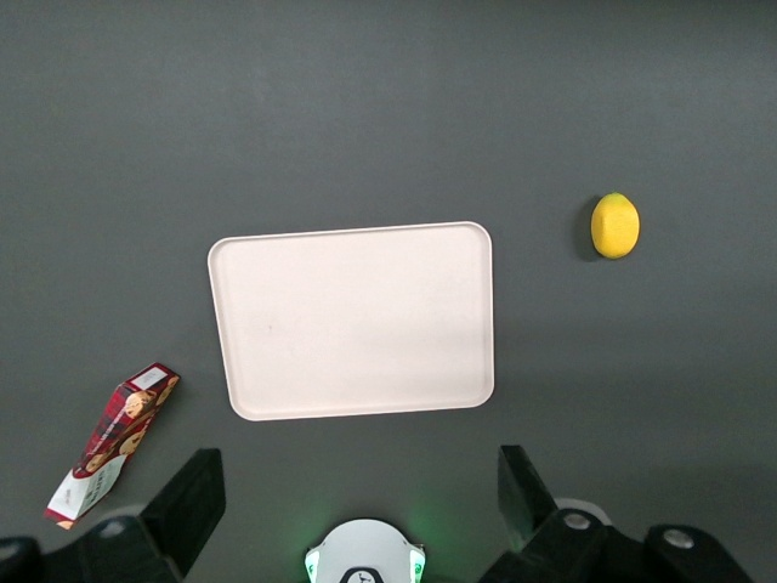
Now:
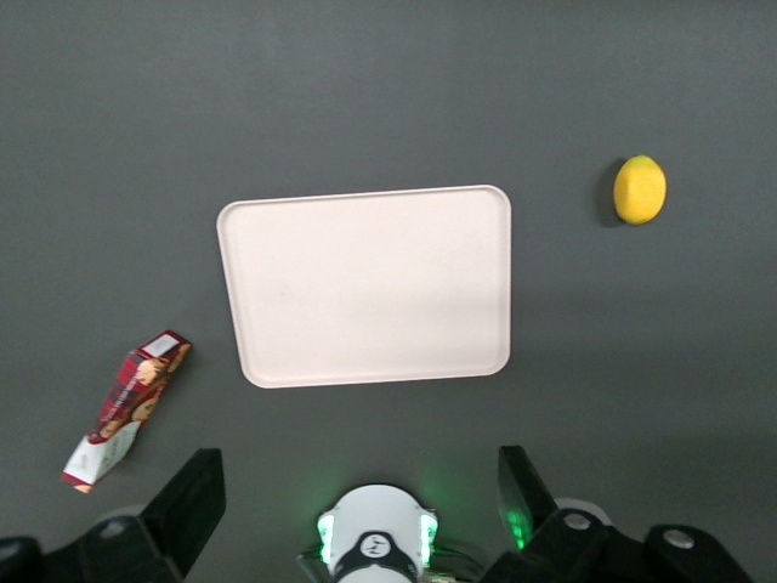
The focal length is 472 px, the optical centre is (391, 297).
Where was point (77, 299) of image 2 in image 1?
[67, 332]
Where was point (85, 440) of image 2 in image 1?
[70, 474]
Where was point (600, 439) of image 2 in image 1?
[587, 470]
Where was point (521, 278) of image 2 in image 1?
[504, 311]
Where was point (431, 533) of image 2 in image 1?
[419, 570]
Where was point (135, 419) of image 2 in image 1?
[121, 453]
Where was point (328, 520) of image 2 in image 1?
[314, 556]
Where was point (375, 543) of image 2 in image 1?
[361, 580]
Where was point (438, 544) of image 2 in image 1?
[426, 581]
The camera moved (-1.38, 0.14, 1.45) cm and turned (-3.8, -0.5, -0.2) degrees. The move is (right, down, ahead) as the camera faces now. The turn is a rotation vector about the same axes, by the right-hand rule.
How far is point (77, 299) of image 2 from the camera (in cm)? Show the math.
In image 1: (67, 332)
Lens distortion: small
Without the rotation = (67, 332) rotated by (3.8, 0.5, 0.2) degrees = (74, 299)
Disparity in x = 74 - 77 = -3 px, too small to triangulate
Depth by eye ≈ 63.6 cm
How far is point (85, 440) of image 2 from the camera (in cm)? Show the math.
In image 1: (70, 474)
Lens distortion: small
Without the rotation = (70, 474) rotated by (3.8, 0.5, 0.2) degrees = (82, 437)
Disparity in x = 82 - 85 = -3 px, too small to triangulate
Depth by eye ≈ 59.8 cm
